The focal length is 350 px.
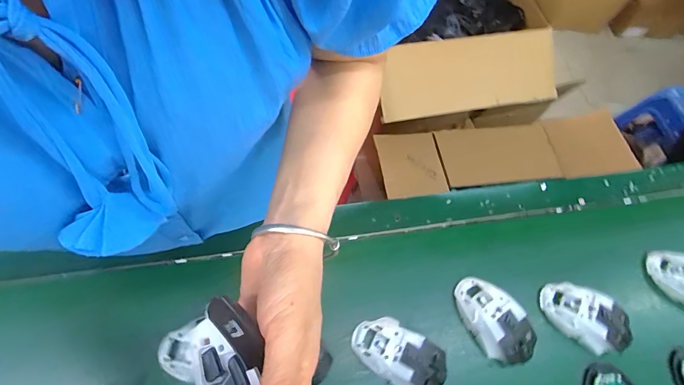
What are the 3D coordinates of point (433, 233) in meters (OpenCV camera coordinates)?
(0.140, 0.062, 0.538)

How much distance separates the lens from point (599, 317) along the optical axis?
45.1 cm

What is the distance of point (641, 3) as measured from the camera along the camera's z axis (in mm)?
1541

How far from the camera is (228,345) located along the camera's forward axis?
191 mm

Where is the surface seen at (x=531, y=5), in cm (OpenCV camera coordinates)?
(50.3, -49.5, 93.7)

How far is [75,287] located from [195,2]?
504mm

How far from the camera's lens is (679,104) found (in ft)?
3.31

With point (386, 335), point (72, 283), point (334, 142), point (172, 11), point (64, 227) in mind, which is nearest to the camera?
point (172, 11)

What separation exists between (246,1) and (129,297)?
498mm

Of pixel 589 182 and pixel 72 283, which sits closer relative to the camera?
pixel 72 283

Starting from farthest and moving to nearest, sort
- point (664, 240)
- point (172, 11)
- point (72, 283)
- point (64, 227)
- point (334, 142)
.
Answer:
point (664, 240) > point (72, 283) > point (334, 142) > point (64, 227) > point (172, 11)

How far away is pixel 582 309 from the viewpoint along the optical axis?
1.498 ft

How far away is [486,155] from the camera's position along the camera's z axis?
102.3 cm

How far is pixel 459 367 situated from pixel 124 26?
475 mm

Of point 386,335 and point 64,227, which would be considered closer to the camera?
point 64,227

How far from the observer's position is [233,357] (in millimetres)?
190

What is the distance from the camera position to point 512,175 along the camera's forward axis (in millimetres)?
962

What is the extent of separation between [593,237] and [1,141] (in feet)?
2.17

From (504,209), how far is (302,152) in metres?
0.39

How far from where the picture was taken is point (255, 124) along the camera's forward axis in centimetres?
22.3

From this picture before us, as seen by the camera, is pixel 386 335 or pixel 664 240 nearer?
pixel 386 335

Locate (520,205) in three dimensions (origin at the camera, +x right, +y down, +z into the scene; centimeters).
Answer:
(27.3, 2.0, 53.9)

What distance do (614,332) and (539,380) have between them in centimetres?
11.6
